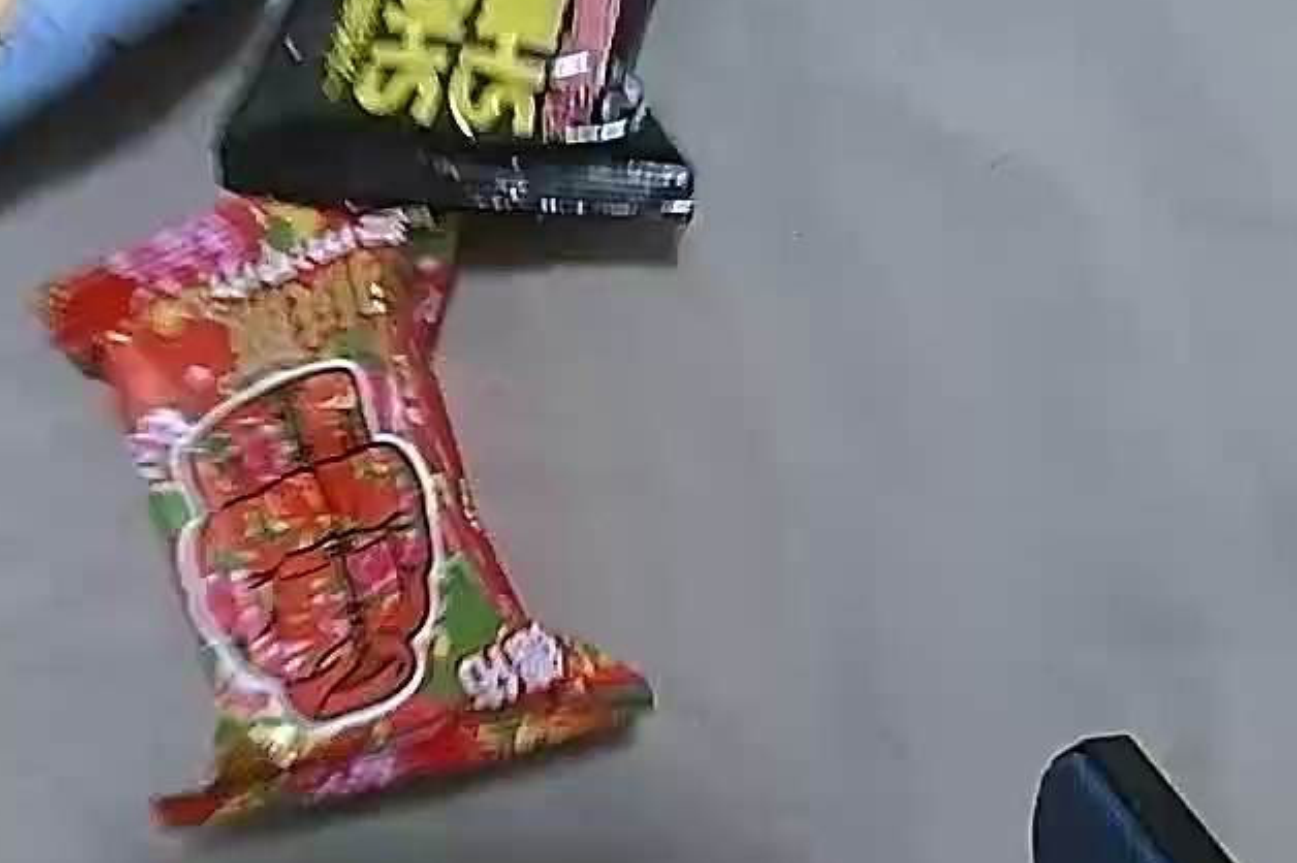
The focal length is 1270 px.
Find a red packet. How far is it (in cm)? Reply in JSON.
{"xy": [337, 504], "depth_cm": 20.9}
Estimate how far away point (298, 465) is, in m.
0.21
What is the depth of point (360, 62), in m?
0.22
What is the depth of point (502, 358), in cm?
22.9
